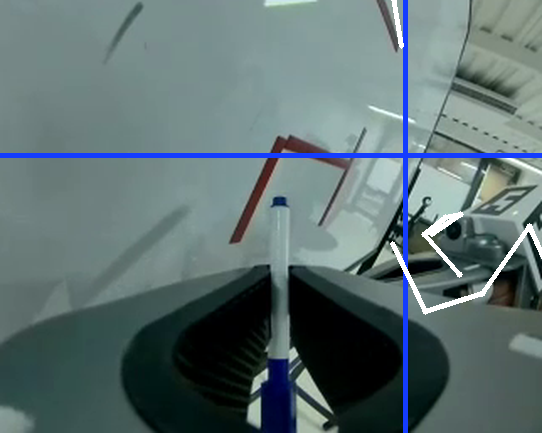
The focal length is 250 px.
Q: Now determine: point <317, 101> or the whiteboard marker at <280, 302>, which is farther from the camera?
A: point <317, 101>
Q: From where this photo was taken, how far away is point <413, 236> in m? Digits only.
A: 4.238
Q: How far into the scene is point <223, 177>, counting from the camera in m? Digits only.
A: 0.138
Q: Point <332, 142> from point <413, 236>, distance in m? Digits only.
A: 4.734
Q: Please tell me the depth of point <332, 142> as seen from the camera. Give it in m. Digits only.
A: 0.213
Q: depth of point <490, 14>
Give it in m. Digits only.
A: 1.572
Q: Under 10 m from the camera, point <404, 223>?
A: yes
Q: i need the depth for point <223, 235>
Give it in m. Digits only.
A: 0.168
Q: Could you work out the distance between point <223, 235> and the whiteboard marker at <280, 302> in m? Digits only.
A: 0.066
